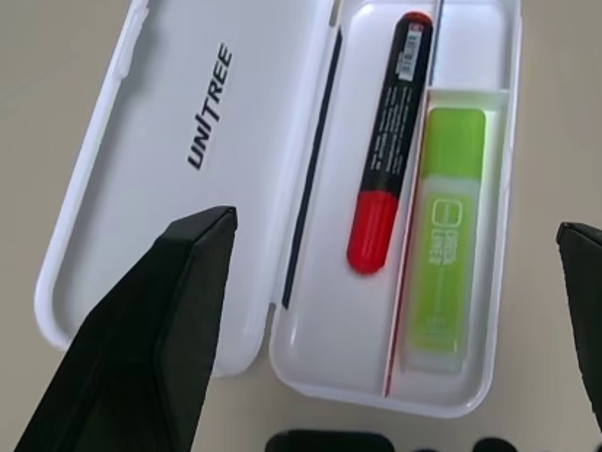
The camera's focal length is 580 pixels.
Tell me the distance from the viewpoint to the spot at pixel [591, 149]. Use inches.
Close to 9.2 in.

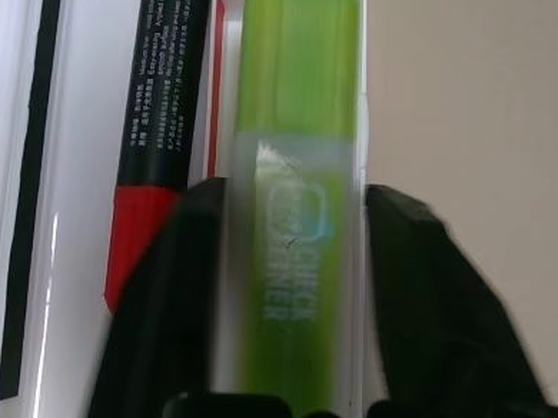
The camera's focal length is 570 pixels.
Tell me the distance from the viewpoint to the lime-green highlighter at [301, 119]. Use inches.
Close to 4.8 in.

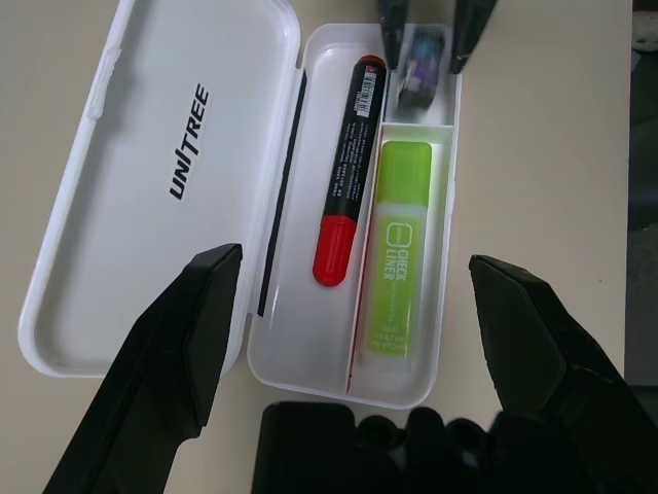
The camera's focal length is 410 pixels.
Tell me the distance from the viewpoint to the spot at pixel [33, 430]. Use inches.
Close to 8.2 in.

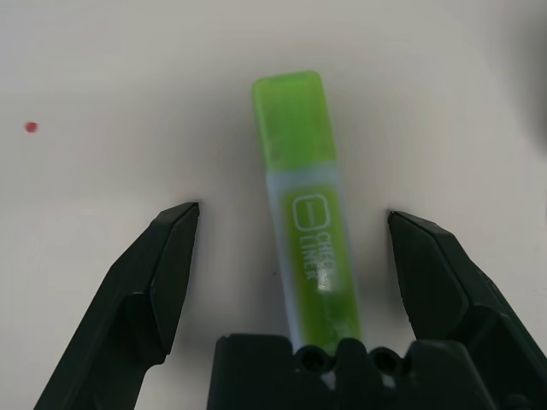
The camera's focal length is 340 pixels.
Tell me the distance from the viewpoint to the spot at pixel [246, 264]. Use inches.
Close to 4.8 in.

